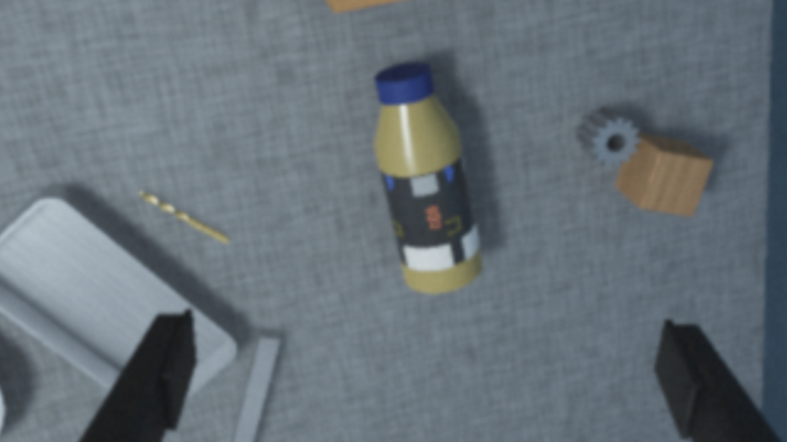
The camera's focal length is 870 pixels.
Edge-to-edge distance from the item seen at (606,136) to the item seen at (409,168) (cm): 7.5
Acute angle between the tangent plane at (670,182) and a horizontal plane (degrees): 0
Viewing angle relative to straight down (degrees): 27
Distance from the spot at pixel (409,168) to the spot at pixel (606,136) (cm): 12.1
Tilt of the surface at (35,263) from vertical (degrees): 90
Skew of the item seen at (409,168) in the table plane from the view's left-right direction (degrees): 78
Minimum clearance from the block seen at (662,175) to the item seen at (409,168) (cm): 9.5
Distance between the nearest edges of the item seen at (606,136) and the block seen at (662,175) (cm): 0.6
